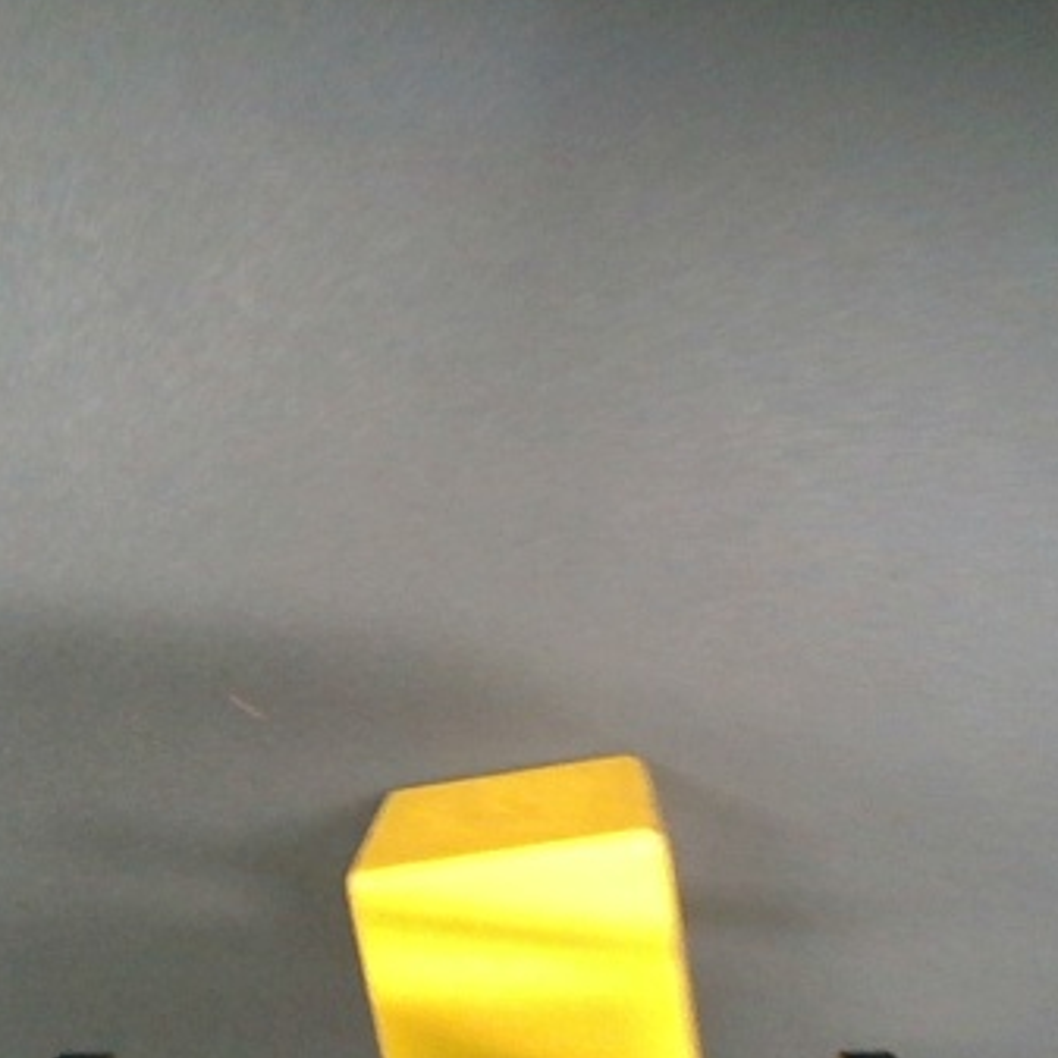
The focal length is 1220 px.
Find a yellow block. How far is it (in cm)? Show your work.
Location: (513, 896)
Edge pixels: (368, 982), (678, 935)
Apparent size = √((678 - 368)² + (982 - 935)²) = 314 px
True size ≈ 4.8 cm
Distance = focal length × true size / apparent size = 1220 × 4.8 / 314 = 18.6 cm
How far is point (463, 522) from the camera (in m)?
0.22
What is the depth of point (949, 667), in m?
0.23
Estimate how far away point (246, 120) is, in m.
0.21
